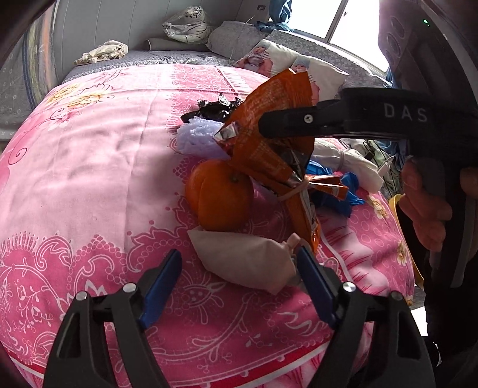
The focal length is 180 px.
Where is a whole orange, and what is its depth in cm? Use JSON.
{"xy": [220, 193], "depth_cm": 12.8}
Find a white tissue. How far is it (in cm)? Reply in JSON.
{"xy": [194, 139], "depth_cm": 15.1}
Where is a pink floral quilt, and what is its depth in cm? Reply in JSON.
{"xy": [93, 173], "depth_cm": 14.0}
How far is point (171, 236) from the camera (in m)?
0.129
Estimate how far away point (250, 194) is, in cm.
13.9
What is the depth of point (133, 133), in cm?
19.0
